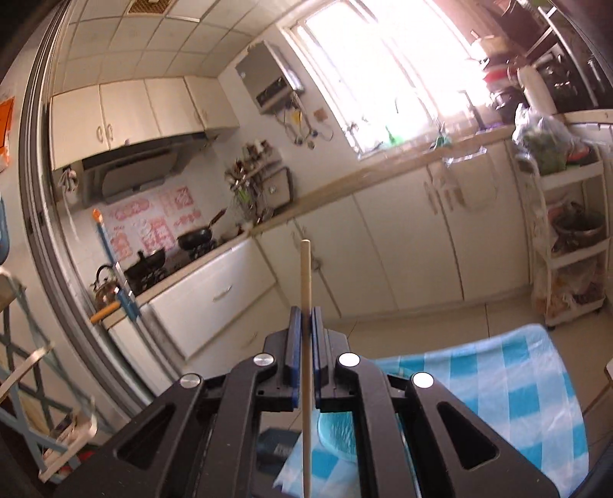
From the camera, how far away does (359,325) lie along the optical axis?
135.4 cm

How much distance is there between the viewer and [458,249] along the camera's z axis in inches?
34.66

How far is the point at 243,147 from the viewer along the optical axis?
185.1 cm

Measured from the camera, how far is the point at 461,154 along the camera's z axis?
707mm

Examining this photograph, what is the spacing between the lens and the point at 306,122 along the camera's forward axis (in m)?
1.511

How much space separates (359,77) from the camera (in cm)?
123.5

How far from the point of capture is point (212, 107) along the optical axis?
1.597 meters

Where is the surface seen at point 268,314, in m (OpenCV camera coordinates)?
(-0.240, 0.369, 1.470)

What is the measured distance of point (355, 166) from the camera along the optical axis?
1509 mm

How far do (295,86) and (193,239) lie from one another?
125.5 centimetres

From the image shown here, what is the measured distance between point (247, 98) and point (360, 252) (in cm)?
159.4

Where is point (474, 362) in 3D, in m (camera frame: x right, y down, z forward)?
(0.315, 0.198, 0.326)

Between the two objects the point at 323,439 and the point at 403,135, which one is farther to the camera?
the point at 403,135

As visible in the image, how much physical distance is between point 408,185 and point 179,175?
1.766m

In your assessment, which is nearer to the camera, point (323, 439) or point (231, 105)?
point (323, 439)

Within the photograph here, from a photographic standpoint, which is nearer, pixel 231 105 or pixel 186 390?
pixel 186 390

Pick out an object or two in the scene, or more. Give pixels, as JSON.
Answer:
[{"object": "table", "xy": [509, 375]}, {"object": "white shelf trolley", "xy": [566, 245]}, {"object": "single chopstick", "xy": [305, 276]}]

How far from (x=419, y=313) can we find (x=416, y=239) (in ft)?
1.385
